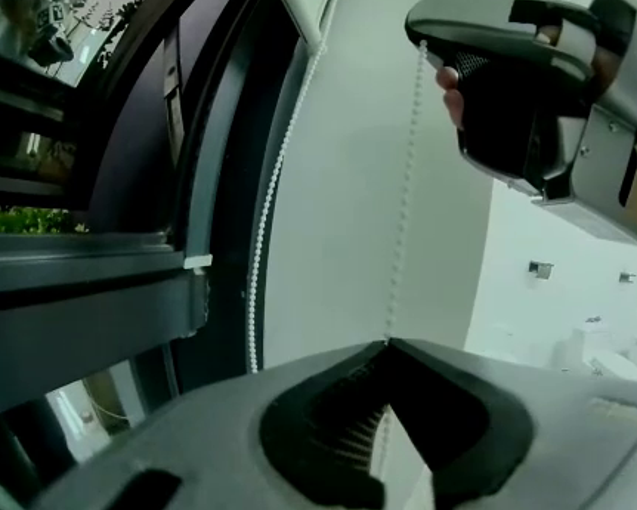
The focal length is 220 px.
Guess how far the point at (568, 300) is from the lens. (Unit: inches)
43 inches.
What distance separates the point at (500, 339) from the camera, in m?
1.35 metres.
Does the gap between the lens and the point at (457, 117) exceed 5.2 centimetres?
Yes.
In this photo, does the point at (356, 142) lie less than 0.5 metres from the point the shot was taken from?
Yes.
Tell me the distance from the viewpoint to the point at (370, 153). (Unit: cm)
21 centimetres.
